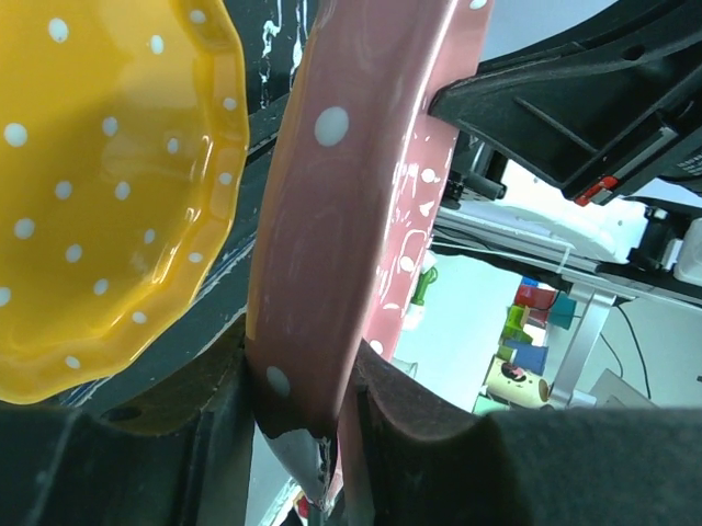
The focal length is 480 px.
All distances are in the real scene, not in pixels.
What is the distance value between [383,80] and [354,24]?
0.036ft

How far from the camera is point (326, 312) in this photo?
0.279 feet

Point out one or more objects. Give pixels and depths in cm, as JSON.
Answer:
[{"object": "plate", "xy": [361, 197], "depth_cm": 7.8}]

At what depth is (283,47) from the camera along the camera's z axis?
33.9 centimetres

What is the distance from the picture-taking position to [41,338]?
18.4 centimetres

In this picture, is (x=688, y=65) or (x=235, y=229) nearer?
(x=688, y=65)

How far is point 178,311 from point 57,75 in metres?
0.129

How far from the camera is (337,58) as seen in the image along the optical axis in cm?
7.8

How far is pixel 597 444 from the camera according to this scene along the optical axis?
0.113 ft

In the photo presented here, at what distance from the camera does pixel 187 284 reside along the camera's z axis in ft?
0.838

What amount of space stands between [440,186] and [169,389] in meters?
0.196

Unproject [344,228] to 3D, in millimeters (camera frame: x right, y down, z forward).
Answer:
(-1, -6, 80)

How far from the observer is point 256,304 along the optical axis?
0.300ft

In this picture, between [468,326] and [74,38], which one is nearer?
[74,38]

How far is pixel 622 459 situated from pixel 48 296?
0.207 metres

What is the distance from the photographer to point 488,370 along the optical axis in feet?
9.938

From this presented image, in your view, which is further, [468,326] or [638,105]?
[468,326]

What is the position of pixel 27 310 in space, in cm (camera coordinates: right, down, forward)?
(-12.9, 1.9, 17.5)
